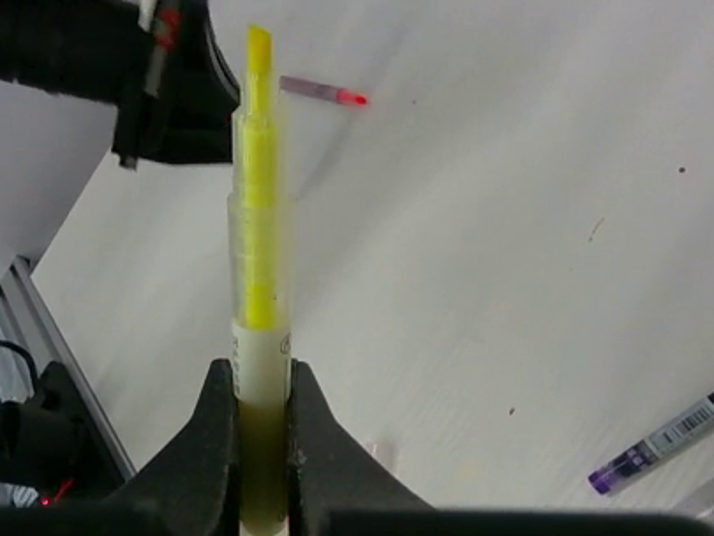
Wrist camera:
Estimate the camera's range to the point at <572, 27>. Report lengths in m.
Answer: 0.406
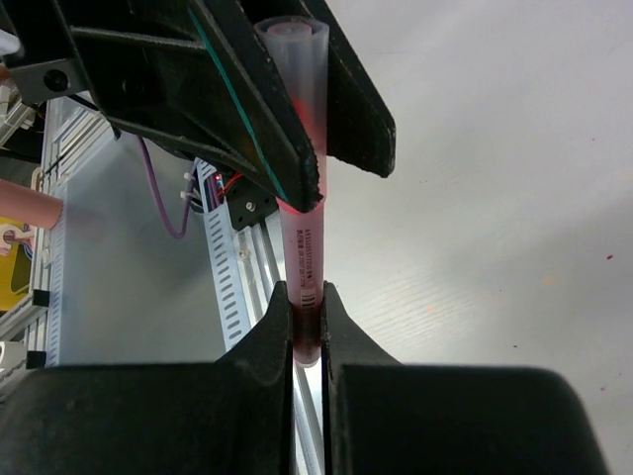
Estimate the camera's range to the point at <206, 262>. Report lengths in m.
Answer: 0.466
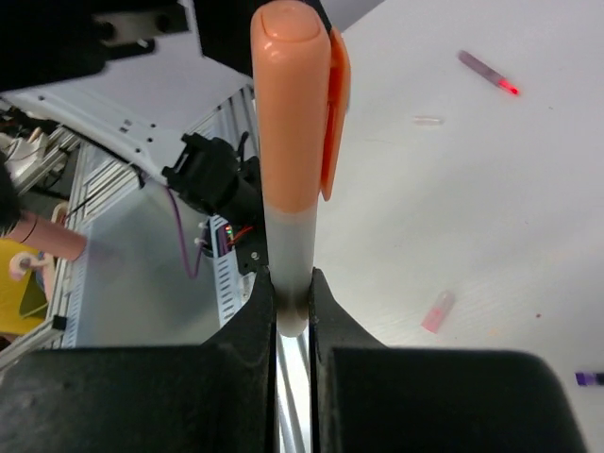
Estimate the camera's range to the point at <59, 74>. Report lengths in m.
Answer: 0.120
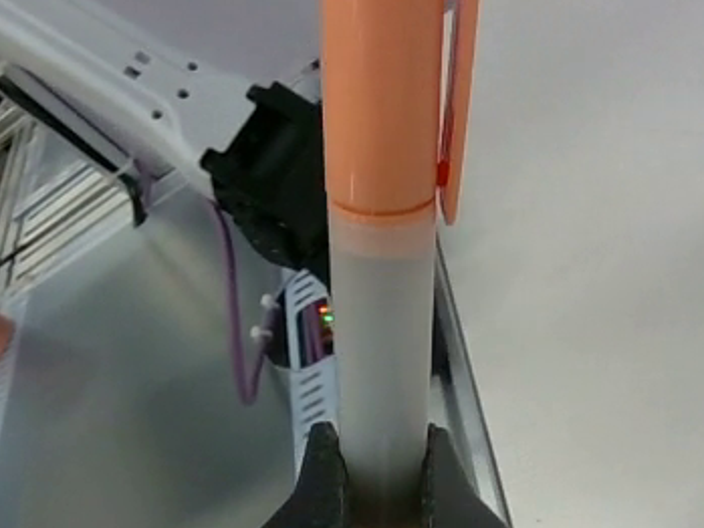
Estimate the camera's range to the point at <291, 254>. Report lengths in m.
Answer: 0.473
